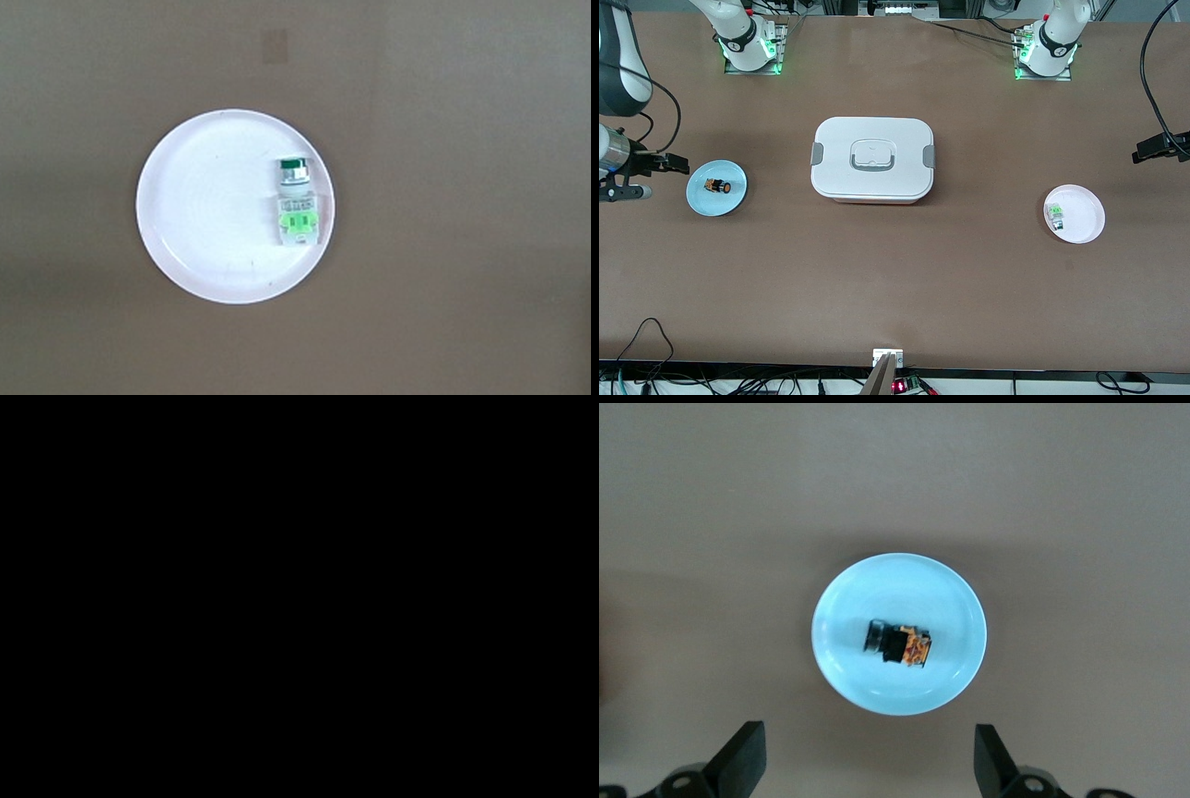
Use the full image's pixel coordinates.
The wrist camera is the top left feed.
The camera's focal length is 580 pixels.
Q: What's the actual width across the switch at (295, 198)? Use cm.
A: About 3.6 centimetres
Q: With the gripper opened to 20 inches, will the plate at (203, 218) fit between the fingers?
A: Yes
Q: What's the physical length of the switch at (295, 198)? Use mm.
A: About 83 millimetres
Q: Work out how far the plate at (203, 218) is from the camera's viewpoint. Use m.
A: About 0.555 metres
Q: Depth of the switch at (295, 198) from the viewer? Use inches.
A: About 20.9 inches
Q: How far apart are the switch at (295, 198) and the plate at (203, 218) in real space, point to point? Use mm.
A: About 94 millimetres
